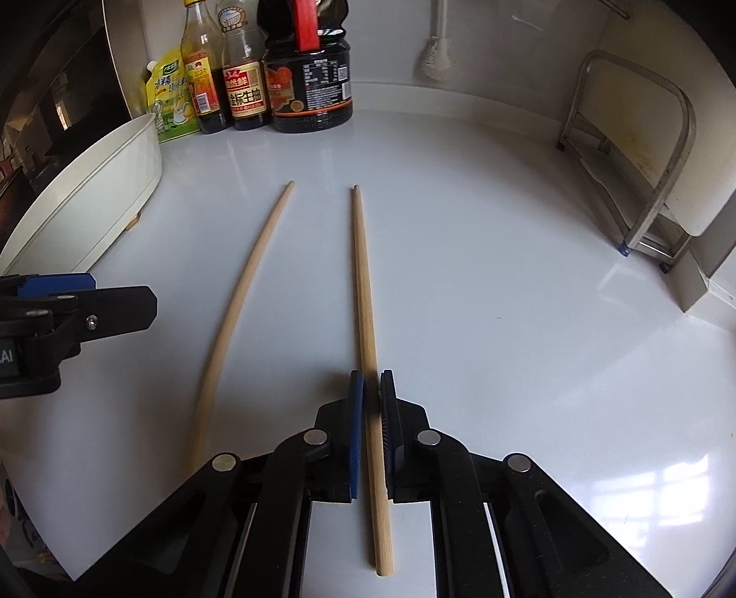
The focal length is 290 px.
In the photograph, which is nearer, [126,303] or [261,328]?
[126,303]

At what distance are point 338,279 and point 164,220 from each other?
0.613ft

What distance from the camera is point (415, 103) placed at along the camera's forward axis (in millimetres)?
317

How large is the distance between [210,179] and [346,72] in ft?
0.62

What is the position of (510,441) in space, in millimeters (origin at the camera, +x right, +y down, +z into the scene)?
(65, 64, 108)

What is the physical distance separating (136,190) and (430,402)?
0.992 feet

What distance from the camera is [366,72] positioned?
30.1cm

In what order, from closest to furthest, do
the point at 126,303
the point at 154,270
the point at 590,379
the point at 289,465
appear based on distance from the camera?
the point at 289,465 → the point at 126,303 → the point at 590,379 → the point at 154,270

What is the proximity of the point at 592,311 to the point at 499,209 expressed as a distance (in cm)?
10.5

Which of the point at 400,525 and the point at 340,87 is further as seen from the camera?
the point at 340,87

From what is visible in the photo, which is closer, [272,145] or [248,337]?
[248,337]

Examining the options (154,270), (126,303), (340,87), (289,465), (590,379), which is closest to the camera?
(289,465)

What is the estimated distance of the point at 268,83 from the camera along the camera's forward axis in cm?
24.6

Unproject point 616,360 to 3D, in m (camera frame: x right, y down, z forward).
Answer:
(0.154, 0.035, 0.126)

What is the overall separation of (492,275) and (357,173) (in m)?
0.14

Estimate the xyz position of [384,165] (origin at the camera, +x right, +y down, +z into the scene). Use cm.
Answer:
(1.4, -11.8, 23.6)

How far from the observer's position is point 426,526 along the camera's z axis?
3.49 inches

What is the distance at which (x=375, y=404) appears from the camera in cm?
12.1

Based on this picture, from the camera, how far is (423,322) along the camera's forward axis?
0.14m

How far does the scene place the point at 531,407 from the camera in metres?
0.12

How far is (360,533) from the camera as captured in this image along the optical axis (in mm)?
88

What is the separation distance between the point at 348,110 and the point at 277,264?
24.3 cm

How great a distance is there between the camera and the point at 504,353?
134mm
